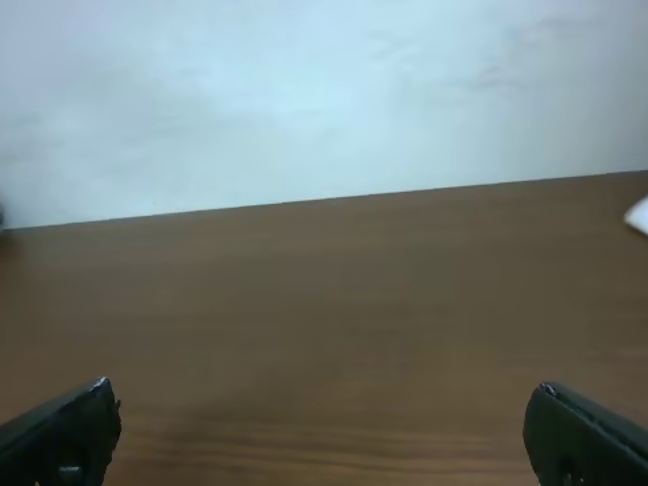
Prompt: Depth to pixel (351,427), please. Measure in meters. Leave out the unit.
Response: 0.293

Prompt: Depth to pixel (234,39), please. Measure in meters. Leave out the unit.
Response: 0.550

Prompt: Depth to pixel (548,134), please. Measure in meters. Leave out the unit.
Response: 0.558

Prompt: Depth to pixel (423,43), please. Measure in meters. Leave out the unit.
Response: 0.525

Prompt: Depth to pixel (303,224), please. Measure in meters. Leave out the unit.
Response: 0.579

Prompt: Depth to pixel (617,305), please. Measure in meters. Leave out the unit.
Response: 0.354

